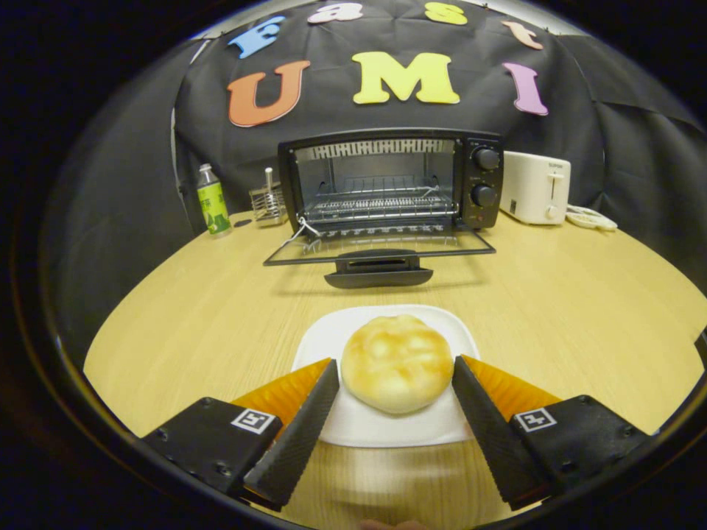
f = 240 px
Input: What's the z-distance of the tabletop near <582, 309> from the camera?
Output: 16.0 cm
Input: What is the direct line distance between the toaster oven near <391, 180> and the tabletop near <582, 309>?
Output: 49.1 cm
Input: The white plate near <318, 346> vs the toaster oven near <391, 180>, which is nearer the lens?
Output: the white plate
Input: What's the camera's distance to the bun near <397, 361>?
Output: 12.4 cm
Input: Depth to the white toaster near <535, 188>, please.
Output: 31.6 cm
Input: What's the camera depth reading for the green bottle near <213, 200>?
Output: 46.8 cm
